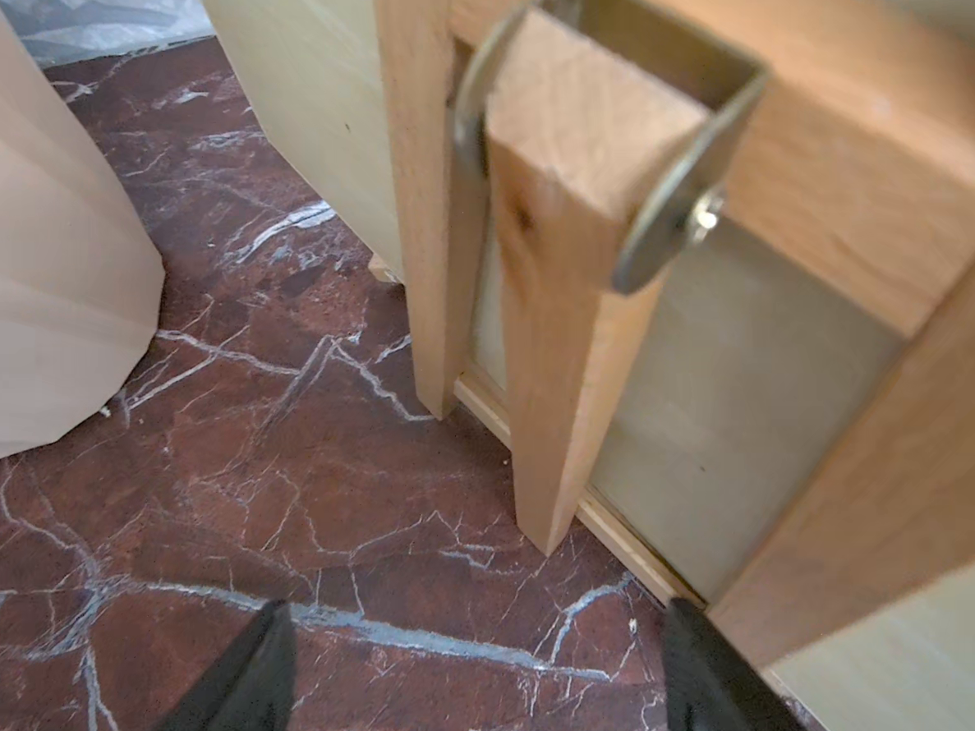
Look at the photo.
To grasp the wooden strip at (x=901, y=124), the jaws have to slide right.
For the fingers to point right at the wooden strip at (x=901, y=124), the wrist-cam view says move up.
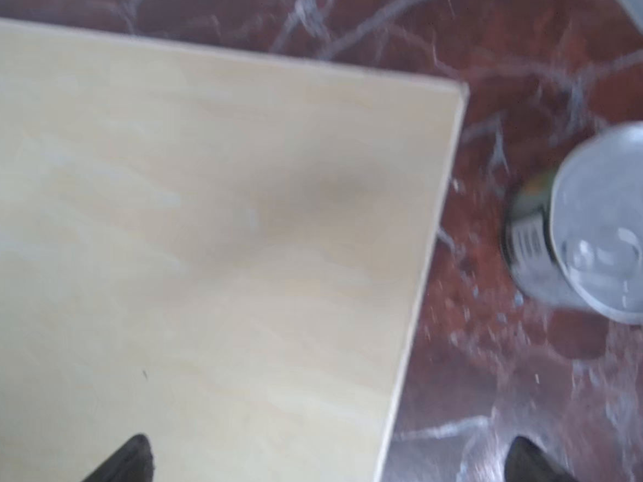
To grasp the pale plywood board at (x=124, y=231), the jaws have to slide left.
